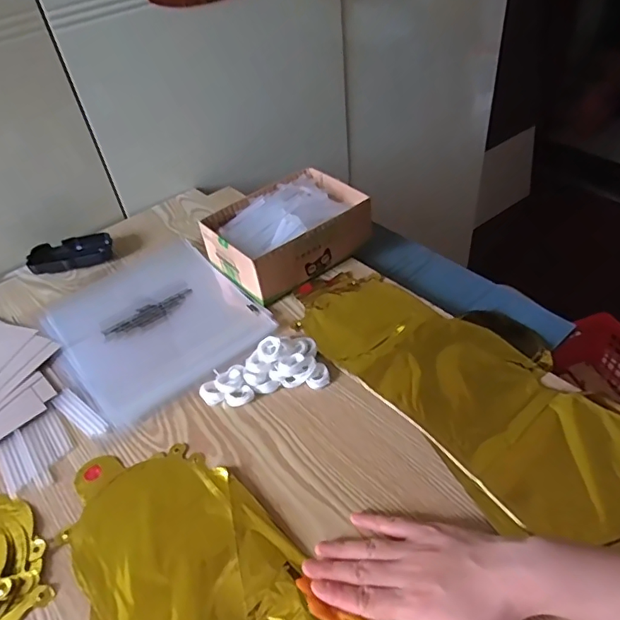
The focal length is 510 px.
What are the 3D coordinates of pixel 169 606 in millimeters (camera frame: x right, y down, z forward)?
(-105, 223, 385)

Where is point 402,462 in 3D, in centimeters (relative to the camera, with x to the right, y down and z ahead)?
(8.2, 13.6, 45.6)

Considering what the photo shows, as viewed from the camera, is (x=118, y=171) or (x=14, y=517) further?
(x=118, y=171)

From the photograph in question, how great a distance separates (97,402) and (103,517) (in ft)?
0.44

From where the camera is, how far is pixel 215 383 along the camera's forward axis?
52.9 cm

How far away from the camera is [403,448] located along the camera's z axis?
46.5cm

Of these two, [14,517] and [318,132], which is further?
[318,132]

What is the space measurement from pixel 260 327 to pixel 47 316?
0.909 ft

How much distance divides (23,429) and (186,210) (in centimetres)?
41.2

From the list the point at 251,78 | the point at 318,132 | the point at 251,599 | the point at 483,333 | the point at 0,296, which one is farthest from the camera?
the point at 318,132

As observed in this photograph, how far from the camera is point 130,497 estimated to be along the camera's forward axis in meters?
0.45

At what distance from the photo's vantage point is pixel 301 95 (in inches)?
35.73

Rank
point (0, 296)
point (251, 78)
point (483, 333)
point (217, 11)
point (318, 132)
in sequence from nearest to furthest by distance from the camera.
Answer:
point (483, 333)
point (0, 296)
point (217, 11)
point (251, 78)
point (318, 132)

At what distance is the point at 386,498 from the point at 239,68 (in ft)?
2.30

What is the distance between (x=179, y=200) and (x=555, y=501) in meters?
0.68

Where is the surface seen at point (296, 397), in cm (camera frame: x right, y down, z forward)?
(-1.4, 8.9, 51.6)

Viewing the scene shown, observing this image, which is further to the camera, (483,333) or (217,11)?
(217,11)

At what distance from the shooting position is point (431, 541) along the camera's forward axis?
0.38 m

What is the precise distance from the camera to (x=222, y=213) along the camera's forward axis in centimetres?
65.9

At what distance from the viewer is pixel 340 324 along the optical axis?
57.9 cm

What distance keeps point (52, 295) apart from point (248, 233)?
0.923ft

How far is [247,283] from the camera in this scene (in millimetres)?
620

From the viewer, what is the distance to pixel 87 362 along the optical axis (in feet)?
1.89
